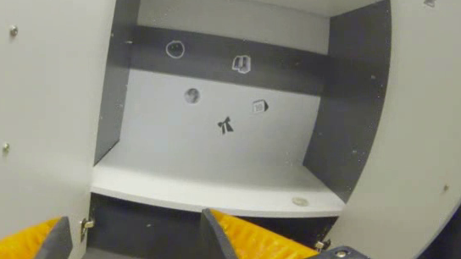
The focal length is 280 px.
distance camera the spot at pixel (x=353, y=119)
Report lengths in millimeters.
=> ~562 millimeters
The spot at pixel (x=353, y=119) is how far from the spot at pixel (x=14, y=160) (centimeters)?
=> ~59.9 centimeters
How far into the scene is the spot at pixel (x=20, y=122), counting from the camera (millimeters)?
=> ~175 millimeters
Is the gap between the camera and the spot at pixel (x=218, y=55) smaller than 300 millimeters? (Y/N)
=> N
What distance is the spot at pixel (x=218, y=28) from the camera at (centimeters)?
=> ~62.2 centimeters
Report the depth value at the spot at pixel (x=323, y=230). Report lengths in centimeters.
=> ~55.2 centimeters
